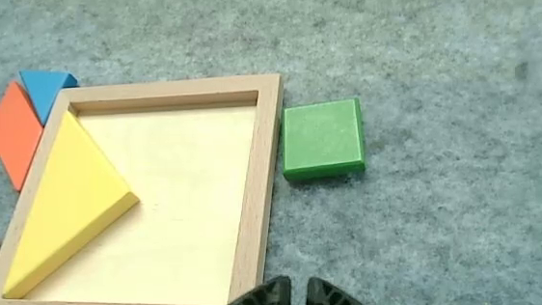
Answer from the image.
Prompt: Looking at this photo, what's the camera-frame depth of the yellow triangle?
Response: approximately 19.5 cm

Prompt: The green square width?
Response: approximately 3.4 cm

